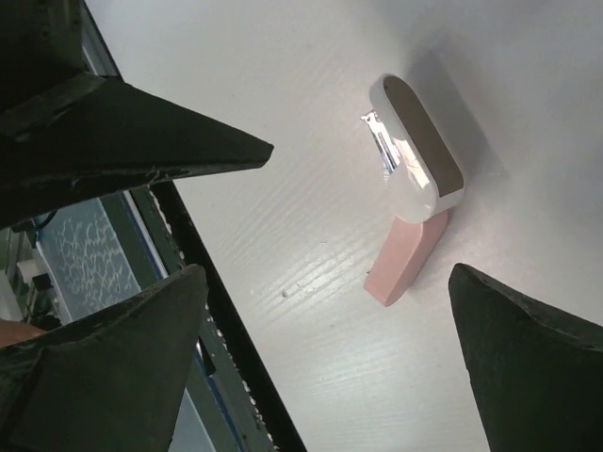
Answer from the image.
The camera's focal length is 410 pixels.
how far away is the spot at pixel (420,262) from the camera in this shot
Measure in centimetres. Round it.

Roughly 19 cm from the viewpoint.

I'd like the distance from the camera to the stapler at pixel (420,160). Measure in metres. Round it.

Somewhere near 0.16 m.

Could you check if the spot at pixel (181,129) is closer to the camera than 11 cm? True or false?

False.

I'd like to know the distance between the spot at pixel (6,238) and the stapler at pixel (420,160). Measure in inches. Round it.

Best guess: 40 in.

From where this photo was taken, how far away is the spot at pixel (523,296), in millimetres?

I'd say 105 mm.

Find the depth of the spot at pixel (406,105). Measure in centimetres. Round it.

Maybe 17 cm.

